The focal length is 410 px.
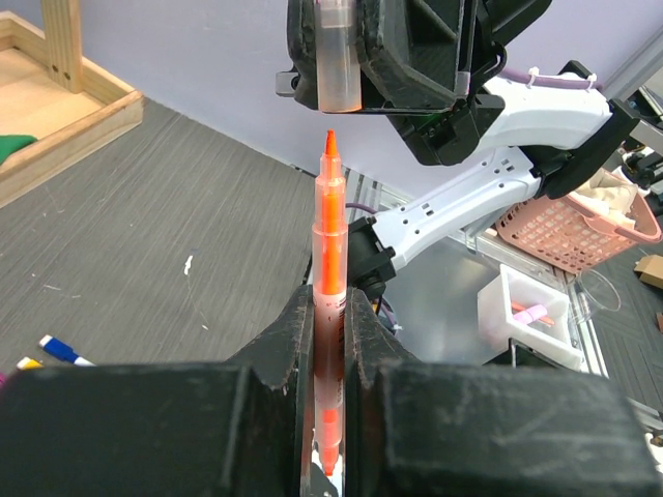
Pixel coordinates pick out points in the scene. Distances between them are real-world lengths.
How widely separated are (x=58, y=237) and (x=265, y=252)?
10.20 inches

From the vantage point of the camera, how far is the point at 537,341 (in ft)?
1.964

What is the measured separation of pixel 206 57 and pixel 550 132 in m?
0.558

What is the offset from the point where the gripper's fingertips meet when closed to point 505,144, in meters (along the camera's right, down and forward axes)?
(0.156, -0.111, 0.209)

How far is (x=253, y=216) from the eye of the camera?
0.628 meters

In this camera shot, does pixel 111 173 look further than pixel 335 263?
Yes

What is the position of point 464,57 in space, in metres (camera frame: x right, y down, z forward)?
(0.052, -0.076, 0.159)

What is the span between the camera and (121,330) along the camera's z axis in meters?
0.449

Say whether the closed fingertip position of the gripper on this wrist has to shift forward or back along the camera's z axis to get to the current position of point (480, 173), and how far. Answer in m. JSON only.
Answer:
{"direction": "forward", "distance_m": 0.317}

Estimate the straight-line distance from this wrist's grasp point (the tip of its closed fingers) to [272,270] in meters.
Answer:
0.441

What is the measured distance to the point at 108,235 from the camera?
0.511 meters

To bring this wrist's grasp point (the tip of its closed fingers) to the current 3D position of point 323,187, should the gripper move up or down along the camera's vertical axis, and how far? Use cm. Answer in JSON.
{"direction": "up", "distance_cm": 3.3}

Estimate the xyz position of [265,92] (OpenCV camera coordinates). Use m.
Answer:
(-0.116, -0.276, 0.710)

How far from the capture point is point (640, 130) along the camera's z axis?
2.314 ft

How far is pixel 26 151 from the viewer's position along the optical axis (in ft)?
1.556

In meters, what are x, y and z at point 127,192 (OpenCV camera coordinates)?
(-0.283, -0.081, 0.562)

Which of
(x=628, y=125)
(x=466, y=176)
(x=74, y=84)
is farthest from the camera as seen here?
(x=74, y=84)

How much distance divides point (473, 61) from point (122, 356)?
43.1 centimetres

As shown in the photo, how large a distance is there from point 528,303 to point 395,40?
71.2cm

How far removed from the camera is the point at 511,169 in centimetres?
45.8

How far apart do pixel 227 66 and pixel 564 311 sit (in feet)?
2.366

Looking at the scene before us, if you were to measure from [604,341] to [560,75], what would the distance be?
7.327 ft

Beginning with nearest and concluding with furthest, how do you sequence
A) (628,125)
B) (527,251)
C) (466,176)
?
(628,125) < (466,176) < (527,251)

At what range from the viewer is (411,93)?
129 mm

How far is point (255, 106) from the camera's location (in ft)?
2.397

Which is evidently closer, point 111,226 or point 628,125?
point 628,125

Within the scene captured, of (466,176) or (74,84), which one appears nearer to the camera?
(466,176)
